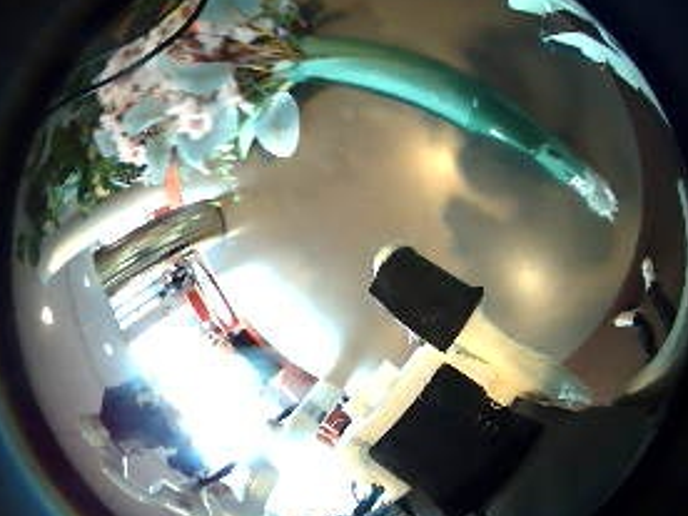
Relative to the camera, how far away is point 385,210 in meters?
0.168

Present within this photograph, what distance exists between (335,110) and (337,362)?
400mm

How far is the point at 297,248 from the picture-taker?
0.848ft

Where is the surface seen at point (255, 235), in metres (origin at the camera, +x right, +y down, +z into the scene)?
(-0.152, -0.039, 0.307)

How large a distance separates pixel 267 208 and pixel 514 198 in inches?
11.13

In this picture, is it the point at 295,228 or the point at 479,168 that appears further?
the point at 295,228

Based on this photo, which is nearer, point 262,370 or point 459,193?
point 459,193

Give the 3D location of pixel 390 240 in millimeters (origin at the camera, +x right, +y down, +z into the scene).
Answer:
(44, -17, 178)

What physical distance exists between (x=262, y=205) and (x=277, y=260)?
0.297 ft

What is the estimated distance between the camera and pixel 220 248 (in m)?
0.428

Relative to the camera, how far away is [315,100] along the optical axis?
0.501 ft

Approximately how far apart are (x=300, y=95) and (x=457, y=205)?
0.190 m

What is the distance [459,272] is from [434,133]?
11.8 centimetres

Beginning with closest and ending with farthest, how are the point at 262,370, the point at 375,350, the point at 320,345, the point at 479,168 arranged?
1. the point at 479,168
2. the point at 375,350
3. the point at 320,345
4. the point at 262,370

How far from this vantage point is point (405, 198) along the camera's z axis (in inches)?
6.00

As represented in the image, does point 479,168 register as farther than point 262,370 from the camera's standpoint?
No

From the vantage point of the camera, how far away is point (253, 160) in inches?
9.23

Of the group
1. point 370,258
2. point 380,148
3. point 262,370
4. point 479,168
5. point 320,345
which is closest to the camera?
point 479,168

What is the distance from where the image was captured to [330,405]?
1.574 ft

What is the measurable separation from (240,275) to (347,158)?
0.383 metres

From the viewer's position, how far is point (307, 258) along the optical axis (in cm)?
25.5

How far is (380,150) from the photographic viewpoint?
14.6cm

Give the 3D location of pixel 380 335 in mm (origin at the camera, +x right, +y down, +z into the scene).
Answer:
(49, 106, 244)
